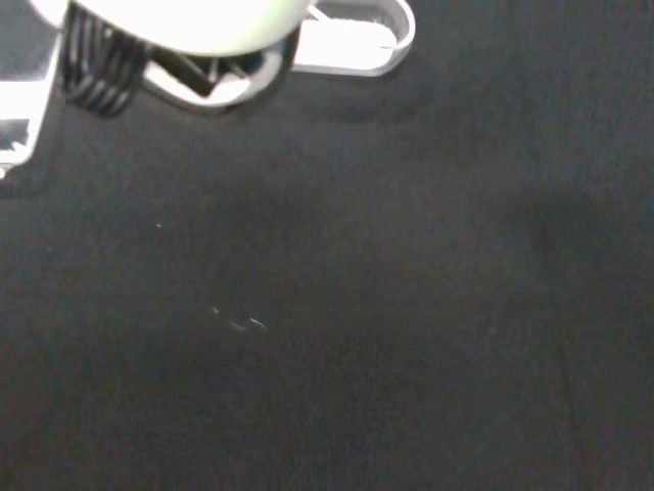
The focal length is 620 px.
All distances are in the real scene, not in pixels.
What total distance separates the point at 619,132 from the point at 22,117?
8.91 inches

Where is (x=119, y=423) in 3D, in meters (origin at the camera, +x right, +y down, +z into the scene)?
(-0.063, 0.053, 0.189)

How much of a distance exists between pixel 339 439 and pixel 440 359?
0.041 meters

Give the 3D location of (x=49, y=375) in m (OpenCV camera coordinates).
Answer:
(-0.086, 0.040, 0.194)

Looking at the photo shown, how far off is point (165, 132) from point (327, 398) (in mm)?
116

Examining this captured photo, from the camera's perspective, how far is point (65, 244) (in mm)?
214

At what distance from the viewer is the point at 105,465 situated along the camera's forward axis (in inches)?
7.22

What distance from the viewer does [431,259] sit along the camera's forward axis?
21.5 cm

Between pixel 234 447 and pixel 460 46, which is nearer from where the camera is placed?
pixel 234 447

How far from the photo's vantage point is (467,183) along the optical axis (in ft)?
0.751

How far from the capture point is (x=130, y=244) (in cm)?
21.4

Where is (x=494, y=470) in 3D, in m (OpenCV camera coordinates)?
(0.048, 0.066, 0.186)

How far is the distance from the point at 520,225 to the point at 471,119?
0.048m

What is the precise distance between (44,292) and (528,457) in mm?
161

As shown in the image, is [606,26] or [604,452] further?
[606,26]

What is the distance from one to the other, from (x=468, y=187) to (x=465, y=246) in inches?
0.94

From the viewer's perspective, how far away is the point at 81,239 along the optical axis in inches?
8.45

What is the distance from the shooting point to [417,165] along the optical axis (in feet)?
0.760

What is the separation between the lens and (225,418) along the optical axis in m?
0.190

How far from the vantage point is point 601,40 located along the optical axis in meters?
0.260
